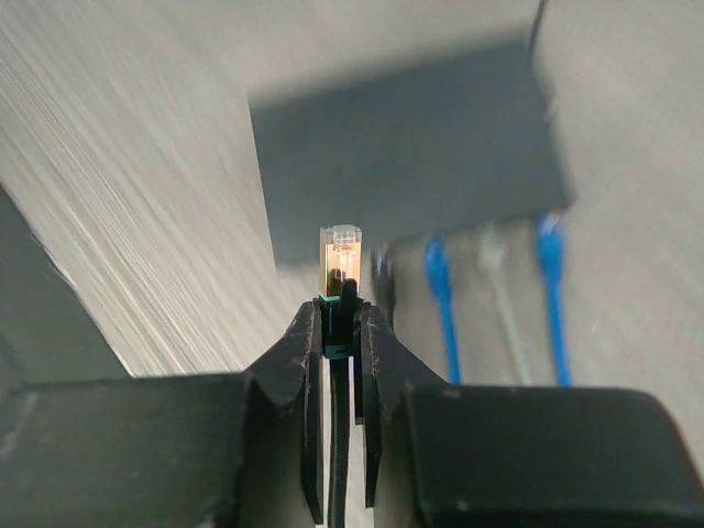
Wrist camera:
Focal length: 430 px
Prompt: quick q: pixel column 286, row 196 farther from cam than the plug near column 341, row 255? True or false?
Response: True.

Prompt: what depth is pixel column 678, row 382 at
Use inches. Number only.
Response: 8.7

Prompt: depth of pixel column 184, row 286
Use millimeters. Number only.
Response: 268

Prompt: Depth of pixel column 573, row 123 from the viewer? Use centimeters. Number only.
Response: 24.1

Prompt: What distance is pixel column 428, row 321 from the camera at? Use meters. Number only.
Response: 0.243

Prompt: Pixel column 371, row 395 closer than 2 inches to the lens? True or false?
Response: False.

